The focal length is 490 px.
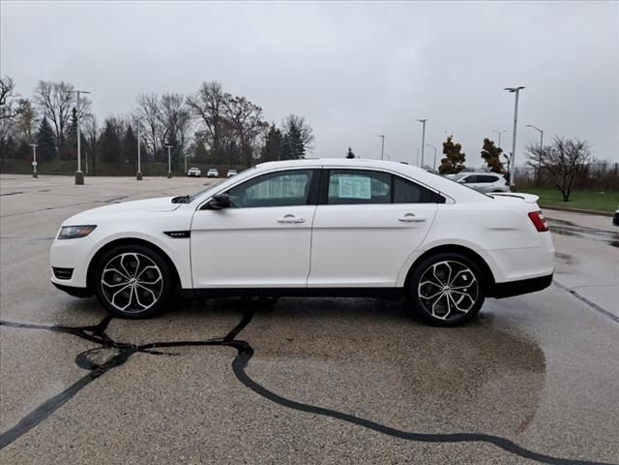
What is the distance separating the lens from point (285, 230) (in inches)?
185

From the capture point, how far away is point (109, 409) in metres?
3.17

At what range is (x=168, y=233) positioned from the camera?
477cm

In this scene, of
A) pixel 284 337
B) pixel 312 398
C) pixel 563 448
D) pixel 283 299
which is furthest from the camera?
pixel 283 299

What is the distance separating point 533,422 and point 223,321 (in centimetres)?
293

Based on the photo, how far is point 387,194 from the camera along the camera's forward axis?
4.84 meters

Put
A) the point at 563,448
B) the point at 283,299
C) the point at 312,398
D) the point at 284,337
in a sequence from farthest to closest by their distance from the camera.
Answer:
the point at 283,299 > the point at 284,337 > the point at 312,398 > the point at 563,448

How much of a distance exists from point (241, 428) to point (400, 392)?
115 centimetres

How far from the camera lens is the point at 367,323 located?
4902 mm

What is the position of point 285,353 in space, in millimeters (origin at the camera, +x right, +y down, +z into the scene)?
(-197, 1002, 4098)

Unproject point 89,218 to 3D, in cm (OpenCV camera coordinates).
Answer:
(-223, -14, 499)

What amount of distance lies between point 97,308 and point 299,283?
2265mm

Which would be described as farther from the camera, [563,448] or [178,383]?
[178,383]

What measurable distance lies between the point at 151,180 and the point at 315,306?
49039 mm

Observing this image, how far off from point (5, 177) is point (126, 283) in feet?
173

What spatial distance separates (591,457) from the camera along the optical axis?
2.67 m

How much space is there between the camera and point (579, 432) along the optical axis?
2.91m

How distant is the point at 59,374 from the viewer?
12.0 ft

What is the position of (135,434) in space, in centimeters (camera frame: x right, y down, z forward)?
(-102, 118, 289)

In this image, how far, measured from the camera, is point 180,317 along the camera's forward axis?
5.00 metres

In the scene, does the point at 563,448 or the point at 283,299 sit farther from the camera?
the point at 283,299

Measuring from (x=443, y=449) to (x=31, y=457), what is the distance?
2246 millimetres

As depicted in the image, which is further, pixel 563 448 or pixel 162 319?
pixel 162 319
